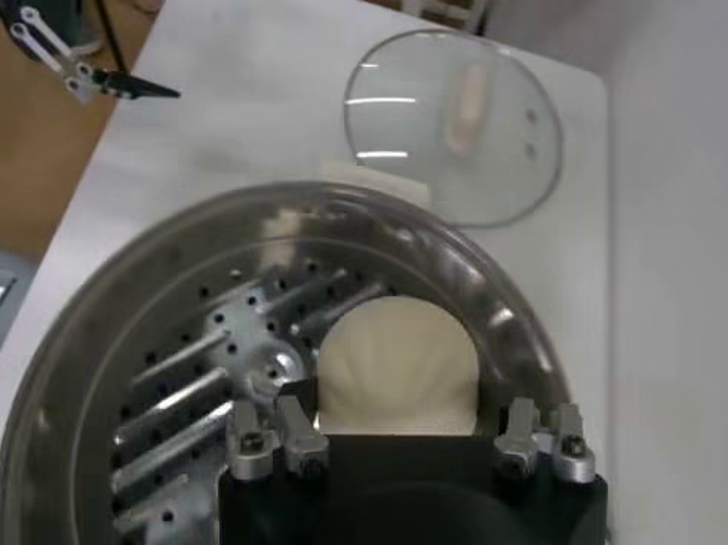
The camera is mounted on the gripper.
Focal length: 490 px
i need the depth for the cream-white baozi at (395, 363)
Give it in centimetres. ~22.3 centimetres
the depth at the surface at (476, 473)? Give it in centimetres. ~14.5 centimetres
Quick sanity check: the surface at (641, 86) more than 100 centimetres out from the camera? no
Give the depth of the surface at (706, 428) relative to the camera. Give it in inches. ~15.5 inches
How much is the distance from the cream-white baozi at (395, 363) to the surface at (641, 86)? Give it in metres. ~0.601 metres
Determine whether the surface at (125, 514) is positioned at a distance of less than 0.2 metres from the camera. no
